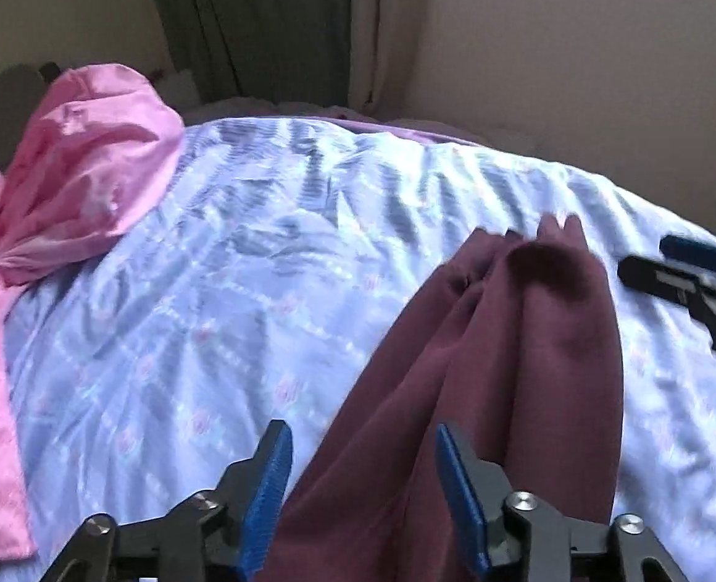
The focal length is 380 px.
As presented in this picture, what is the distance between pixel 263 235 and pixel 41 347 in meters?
0.242

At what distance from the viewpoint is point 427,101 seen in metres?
1.185

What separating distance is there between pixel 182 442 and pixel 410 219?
0.247m

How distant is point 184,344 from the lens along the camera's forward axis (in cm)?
26.4

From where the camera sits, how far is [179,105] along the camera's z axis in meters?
1.504

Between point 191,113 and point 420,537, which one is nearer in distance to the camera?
point 420,537

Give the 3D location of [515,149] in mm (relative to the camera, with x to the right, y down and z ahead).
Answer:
(478, -447, 1044)

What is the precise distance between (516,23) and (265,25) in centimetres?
89.1

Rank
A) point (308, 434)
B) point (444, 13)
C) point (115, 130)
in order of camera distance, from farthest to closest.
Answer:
1. point (444, 13)
2. point (115, 130)
3. point (308, 434)

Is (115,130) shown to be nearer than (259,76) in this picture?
Yes

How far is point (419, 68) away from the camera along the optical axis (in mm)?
1113

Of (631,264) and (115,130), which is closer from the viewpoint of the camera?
(631,264)

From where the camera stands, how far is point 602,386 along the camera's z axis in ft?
0.514

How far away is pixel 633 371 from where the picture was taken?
21.5 cm

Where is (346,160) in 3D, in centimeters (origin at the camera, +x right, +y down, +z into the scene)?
(-1.2, -14.0, 39.3)

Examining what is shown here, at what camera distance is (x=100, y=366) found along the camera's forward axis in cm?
25.4

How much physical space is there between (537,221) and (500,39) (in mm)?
960

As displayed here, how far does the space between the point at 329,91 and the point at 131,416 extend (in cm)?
134.5

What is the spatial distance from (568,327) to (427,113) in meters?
1.229

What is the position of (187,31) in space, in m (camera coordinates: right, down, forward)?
(-0.758, -1.199, 1.302)

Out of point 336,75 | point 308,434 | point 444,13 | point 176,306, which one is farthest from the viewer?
point 336,75

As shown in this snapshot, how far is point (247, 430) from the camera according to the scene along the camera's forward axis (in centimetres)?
21.6

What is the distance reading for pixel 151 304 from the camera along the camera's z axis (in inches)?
11.54
